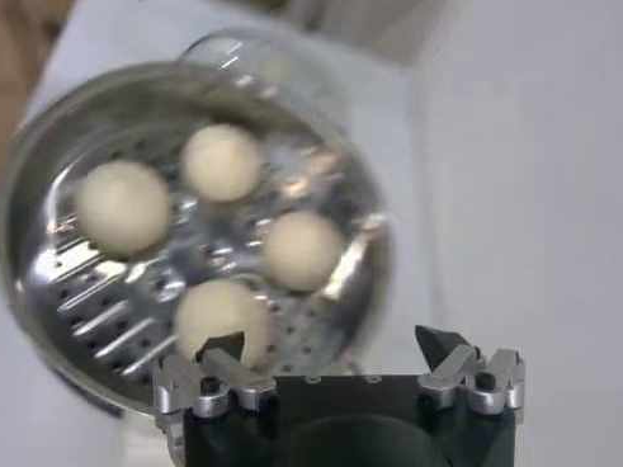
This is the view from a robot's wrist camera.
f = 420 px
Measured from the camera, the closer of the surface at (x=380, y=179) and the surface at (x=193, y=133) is the surface at (x=193, y=133).
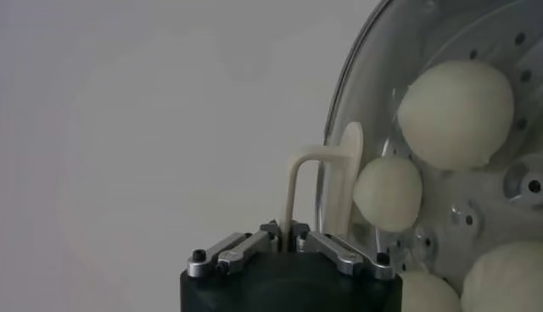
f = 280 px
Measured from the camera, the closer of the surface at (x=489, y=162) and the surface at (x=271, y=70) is the surface at (x=489, y=162).
